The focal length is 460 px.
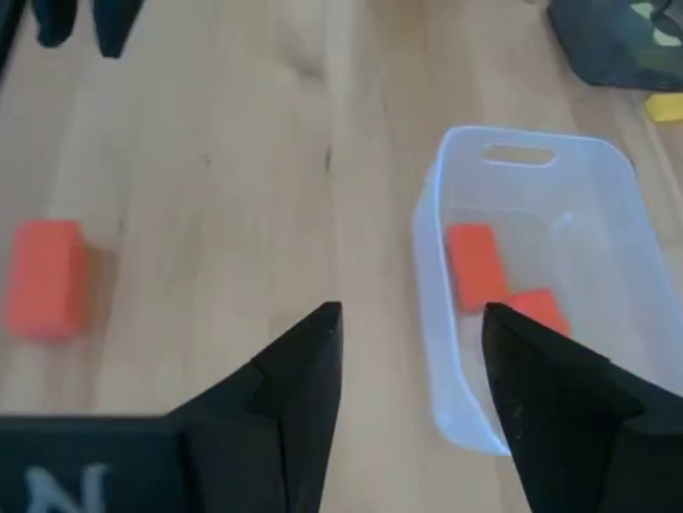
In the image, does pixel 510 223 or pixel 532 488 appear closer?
pixel 532 488

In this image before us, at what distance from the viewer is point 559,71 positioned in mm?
457

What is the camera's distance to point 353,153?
0.369 metres

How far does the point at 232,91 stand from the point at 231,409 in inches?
13.97

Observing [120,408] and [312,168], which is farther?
[312,168]

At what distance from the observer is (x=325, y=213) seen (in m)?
0.342

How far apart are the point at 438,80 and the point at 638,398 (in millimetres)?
404

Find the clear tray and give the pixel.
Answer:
[621,301]

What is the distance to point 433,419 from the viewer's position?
0.292 metres

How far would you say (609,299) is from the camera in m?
0.349

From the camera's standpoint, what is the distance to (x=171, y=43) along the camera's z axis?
1.262 feet

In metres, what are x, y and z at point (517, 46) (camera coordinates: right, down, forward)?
(0.179, -0.214, 0.462)

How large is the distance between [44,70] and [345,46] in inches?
9.42

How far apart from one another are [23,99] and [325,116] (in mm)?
219

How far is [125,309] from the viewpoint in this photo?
0.288 m

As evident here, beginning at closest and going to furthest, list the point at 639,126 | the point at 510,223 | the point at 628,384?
the point at 628,384 < the point at 510,223 < the point at 639,126

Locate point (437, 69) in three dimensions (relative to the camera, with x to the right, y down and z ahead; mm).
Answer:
(90, -174, 427)

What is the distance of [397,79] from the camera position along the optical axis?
1.352 ft
